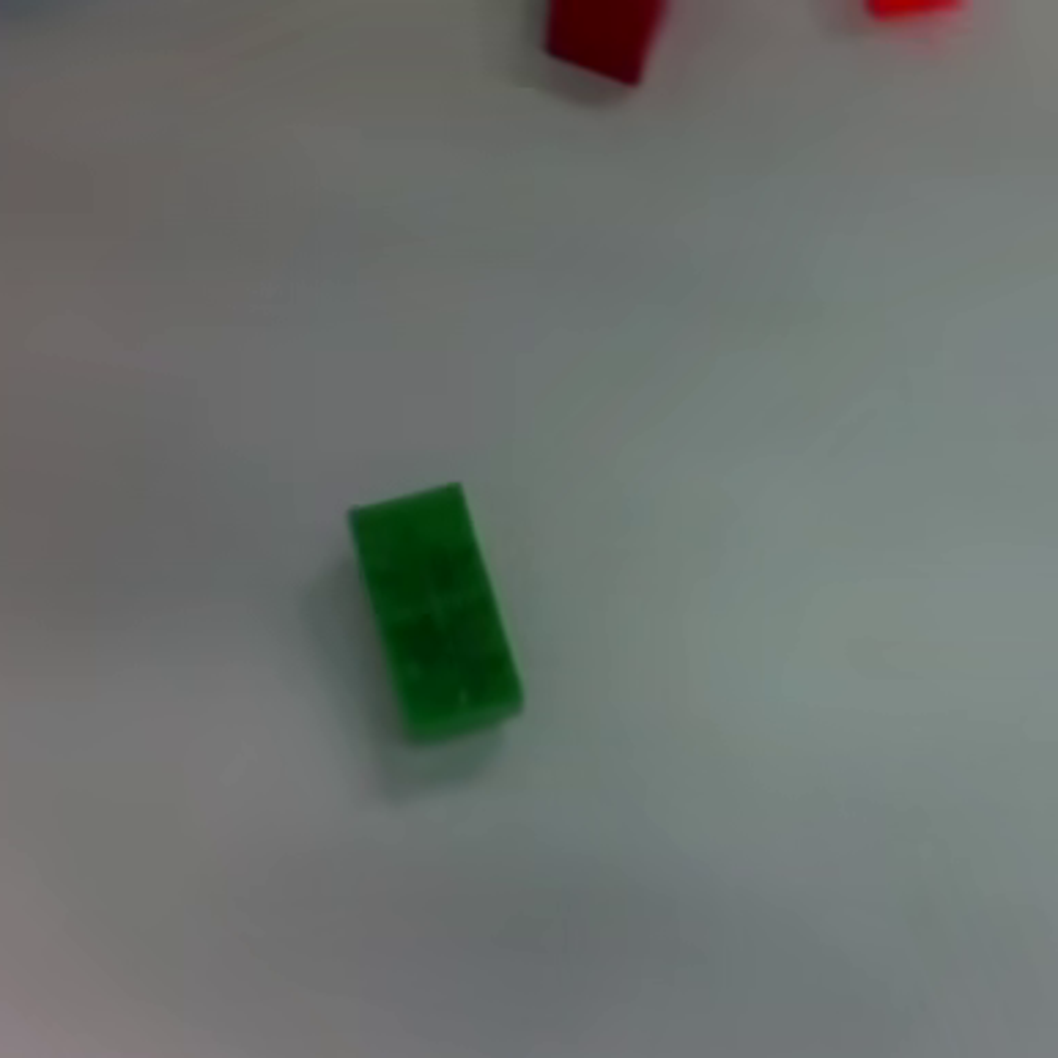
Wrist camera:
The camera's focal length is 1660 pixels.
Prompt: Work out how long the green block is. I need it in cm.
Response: 3.3cm

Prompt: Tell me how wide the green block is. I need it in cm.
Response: 1.7cm

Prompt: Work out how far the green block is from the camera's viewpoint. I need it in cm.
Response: 22.3cm

